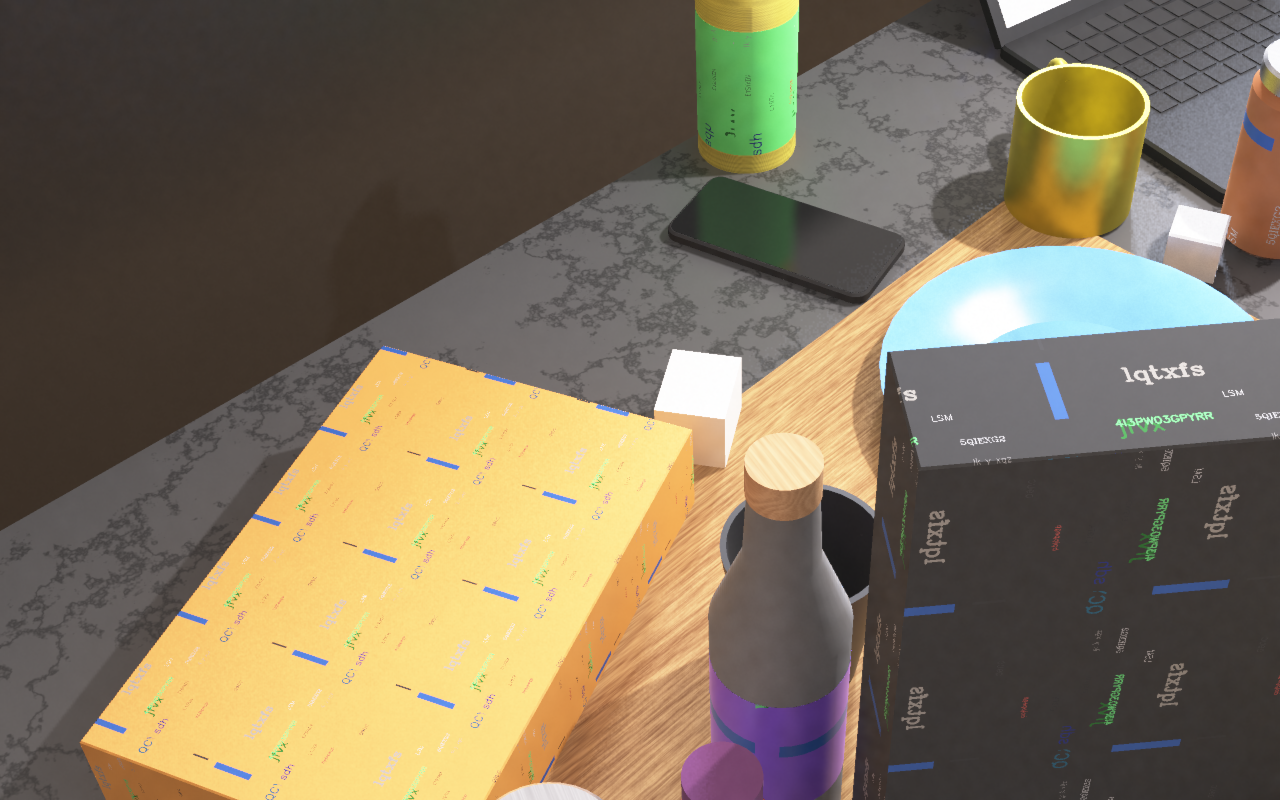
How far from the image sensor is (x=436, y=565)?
85.4 cm

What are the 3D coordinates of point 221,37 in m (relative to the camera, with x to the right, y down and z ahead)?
(-0.259, -0.225, 1.081)

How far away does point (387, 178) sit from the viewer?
1.238 metres

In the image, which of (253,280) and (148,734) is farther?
(253,280)

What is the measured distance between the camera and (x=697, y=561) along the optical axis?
925 millimetres

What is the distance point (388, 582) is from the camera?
0.848 meters

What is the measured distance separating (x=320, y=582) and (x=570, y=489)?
133 millimetres

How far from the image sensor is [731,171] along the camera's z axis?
45.98 inches

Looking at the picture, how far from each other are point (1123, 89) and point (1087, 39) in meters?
0.159

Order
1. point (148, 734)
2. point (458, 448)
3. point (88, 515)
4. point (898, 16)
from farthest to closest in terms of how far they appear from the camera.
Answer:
1. point (898, 16)
2. point (88, 515)
3. point (458, 448)
4. point (148, 734)

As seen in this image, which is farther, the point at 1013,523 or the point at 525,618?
the point at 525,618

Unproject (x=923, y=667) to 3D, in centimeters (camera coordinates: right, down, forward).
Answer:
(10.1, 9.5, 61.9)

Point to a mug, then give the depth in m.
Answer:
(1072, 167), 1.063 m

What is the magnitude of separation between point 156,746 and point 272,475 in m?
0.231

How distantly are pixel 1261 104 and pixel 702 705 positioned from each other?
0.489 meters

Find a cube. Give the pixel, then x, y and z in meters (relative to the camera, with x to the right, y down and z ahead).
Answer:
(1196, 242), at (0.334, -0.095, 1.047)

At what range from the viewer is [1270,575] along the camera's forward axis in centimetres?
59.8

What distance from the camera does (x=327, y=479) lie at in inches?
35.38

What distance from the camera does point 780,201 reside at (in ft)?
3.710
